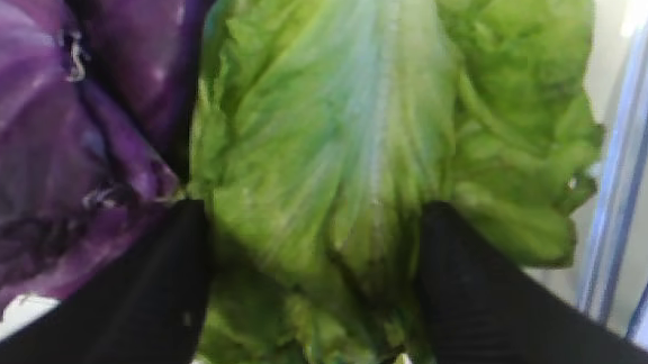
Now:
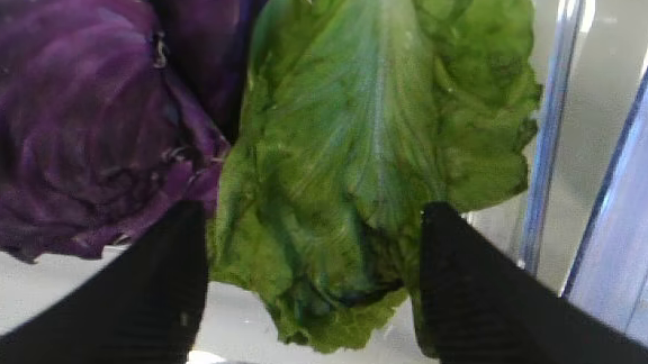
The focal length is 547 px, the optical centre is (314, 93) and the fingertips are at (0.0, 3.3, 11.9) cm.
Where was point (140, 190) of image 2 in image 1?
[52, 240]
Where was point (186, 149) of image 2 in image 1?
[117, 191]
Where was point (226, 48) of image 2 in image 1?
[168, 55]
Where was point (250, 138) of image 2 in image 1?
[204, 182]
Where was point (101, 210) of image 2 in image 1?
out of view
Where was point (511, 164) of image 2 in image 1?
[551, 226]
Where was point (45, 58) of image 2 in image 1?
out of view
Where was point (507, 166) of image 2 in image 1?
[546, 228]
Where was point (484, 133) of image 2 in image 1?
[514, 172]
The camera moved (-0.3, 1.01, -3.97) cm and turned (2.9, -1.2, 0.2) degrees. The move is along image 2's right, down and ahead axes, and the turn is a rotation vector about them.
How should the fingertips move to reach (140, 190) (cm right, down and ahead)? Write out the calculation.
In image 1: (52, 240)
Lens distortion: small
Corrected for the turn = (52, 240) rotated by (-2.9, 1.2, -0.2) degrees = (63, 269)
Parallax in y = 269 - 190 = 79 px
Pixels from centre = 269 - 93 = 176 px
Depth = (focal length * move down - pixels from centre * move ahead) / parallax = (547 * 1.01 - 176 * (-3.97)) / 79 = (552.47 - (-698.72)) / 79 = 1251.19 / 79 = 15.8 cm
Right of the camera = (x - centre x) * depth / focal length = (140 - 314) * 15.8 / 547 = -5.0 cm
Down from the camera = (y - centre y) * depth / focal length = (190 - 93) * 15.8 / 547 = 2.8 cm
From the fingertips = (right, down, depth) - fingertips = (-5.0, 2.8, 15.8) - (0.0, 3.3, 11.9) = (-5.0, -0.5, 3.9) cm
Would closing now pinch that exact spot? no
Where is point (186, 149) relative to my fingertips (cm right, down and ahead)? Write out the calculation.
In image 1: (117, 191)
Lens distortion: small
Corrected for the turn = (117, 191) rotated by (-2.9, 1.2, -0.2) degrees = (128, 220)
Parallax in y = 220 - 149 = 71 px
Pixels from centre = 220 - 93 = 127 px
Depth = (focal length * move down - pixels from centre * move ahead) / parallax = (547 * 1.01 - 127 * (-3.97)) / 71 = (552.47 - (-504.19)) / 71 = 1056.66 / 71 = 14.9 cm
Right of the camera = (x - centre x) * depth / focal length = (186 - 314) * 14.9 / 547 = -3.5 cm
Down from the camera = (y - centre y) * depth / focal length = (149 - 93) * 14.9 / 547 = 1.5 cm
From the fingertips = (right, down, depth) - fingertips = (-3.5, 1.5, 14.9) - (0.0, 3.3, 11.9) = (-3.5, -1.8, 3.0) cm
Would closing now pinch that exact spot? no
